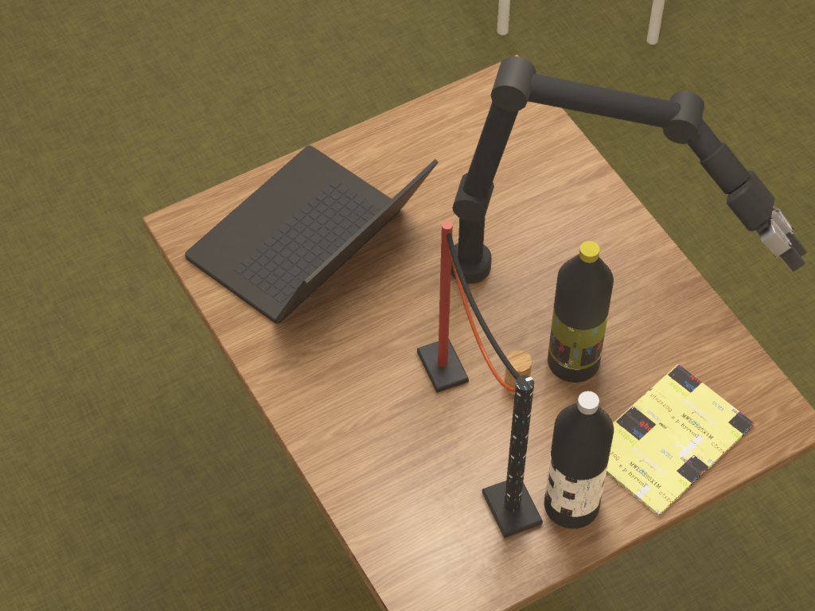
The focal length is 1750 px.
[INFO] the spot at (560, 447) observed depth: 2.6 m
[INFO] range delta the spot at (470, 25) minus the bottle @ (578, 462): 1.9 m
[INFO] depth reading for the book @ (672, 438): 2.8 m
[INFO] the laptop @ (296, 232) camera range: 3.1 m
